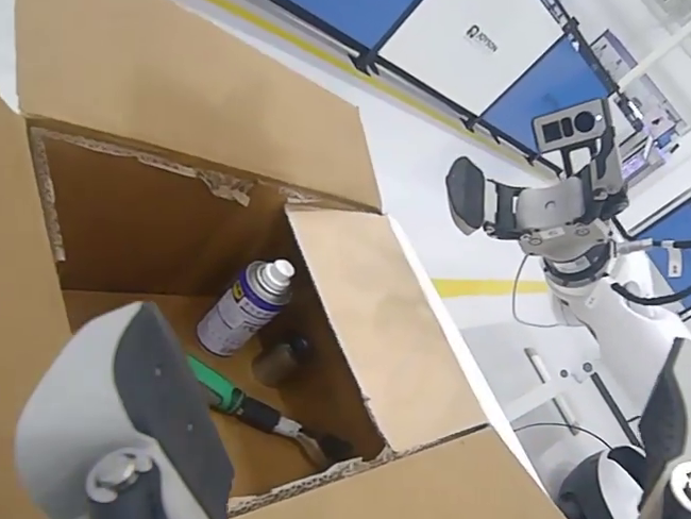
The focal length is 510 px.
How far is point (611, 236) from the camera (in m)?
0.439
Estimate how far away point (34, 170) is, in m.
0.264
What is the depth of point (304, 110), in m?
0.454
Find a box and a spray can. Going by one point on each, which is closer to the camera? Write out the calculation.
Box: pixel (158, 155), depth ≈ 32.6 cm
Spray can: pixel (253, 300), depth ≈ 41.0 cm
Comparison: 32.6 < 41.0
Answer: box
